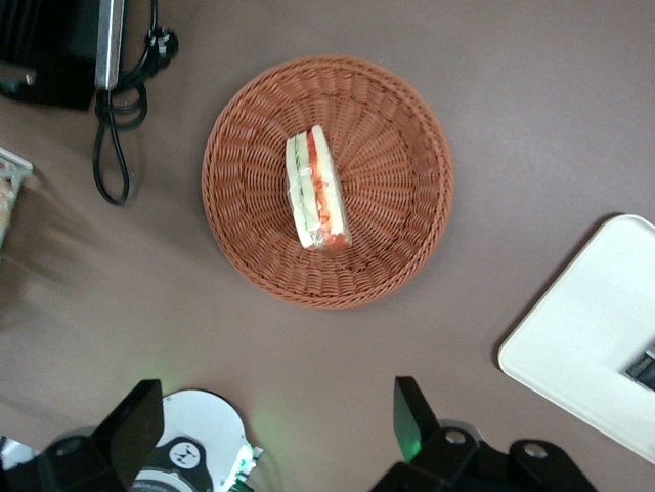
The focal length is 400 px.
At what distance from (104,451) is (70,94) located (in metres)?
0.486

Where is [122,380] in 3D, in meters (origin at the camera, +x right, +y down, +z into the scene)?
(-0.326, 0.203, 0.618)

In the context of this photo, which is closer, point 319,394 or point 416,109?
point 416,109

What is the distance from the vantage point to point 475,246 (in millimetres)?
522

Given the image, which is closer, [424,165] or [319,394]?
[424,165]

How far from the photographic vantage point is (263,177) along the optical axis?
1.660 feet

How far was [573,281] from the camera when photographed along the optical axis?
20.52 inches

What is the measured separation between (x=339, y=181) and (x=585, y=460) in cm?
55.8

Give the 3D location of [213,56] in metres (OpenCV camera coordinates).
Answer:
(-0.144, -0.239, 0.486)

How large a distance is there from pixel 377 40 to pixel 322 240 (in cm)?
25.4

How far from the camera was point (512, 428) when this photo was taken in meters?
0.588

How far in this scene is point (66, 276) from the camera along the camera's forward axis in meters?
0.579

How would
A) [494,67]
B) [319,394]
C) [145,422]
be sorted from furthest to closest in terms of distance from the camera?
1. [319,394]
2. [494,67]
3. [145,422]

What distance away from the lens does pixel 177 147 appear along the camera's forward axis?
1.697 feet

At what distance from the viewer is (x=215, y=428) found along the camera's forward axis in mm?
576

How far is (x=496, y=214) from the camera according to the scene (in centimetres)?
50.9

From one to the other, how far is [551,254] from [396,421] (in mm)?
462

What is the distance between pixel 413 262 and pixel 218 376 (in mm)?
348

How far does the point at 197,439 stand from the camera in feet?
1.790

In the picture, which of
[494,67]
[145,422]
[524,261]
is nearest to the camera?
[145,422]

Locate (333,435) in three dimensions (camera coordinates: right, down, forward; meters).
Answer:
(0.005, 0.286, 0.615)

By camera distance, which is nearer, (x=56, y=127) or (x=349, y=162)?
(x=349, y=162)

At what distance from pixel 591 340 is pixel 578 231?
0.517ft
